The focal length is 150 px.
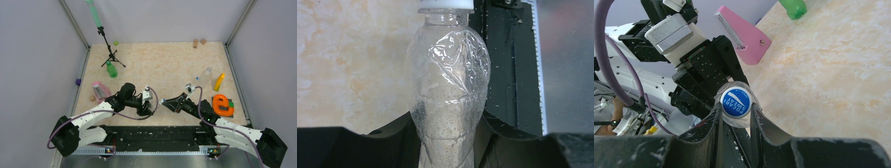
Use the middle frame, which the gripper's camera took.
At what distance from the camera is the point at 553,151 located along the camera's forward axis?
4.0cm

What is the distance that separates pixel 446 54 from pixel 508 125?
0.06 metres

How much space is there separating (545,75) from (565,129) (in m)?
0.11

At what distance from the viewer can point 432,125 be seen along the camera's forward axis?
0.269 feet

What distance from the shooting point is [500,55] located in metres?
0.31

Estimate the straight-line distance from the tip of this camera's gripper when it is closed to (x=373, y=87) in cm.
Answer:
14.9

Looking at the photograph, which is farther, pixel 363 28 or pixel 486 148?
pixel 363 28

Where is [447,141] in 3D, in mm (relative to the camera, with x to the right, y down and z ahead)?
(0, 33, 85)

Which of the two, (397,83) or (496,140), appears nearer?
(496,140)

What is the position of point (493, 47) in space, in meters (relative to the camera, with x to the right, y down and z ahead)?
(0.093, -0.075, 0.308)

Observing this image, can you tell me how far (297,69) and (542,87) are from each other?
1.400ft

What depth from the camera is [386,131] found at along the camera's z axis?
7.4 centimetres

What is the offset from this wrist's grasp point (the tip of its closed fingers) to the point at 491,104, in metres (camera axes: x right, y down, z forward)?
(0.080, 0.018, 0.130)

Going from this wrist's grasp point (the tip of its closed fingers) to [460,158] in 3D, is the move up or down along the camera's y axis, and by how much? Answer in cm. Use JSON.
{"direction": "down", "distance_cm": 2.7}

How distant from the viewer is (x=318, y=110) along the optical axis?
0.707ft

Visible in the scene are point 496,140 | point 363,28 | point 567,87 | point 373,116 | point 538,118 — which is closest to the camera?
point 496,140

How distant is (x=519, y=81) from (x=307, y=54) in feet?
1.20

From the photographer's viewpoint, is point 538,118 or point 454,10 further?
point 538,118

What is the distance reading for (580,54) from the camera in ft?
1.17

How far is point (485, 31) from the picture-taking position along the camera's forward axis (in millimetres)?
316

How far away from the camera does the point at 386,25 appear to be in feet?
0.88

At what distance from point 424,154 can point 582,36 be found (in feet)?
1.55

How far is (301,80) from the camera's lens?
0.22 meters

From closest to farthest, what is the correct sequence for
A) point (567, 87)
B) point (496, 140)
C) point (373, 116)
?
point (496, 140)
point (373, 116)
point (567, 87)

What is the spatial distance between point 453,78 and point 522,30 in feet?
1.06

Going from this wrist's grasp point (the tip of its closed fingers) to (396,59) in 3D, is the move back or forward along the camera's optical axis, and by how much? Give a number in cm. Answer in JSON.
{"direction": "forward", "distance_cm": 10.9}

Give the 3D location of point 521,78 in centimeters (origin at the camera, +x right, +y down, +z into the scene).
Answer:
(14.7, -1.1, 30.1)
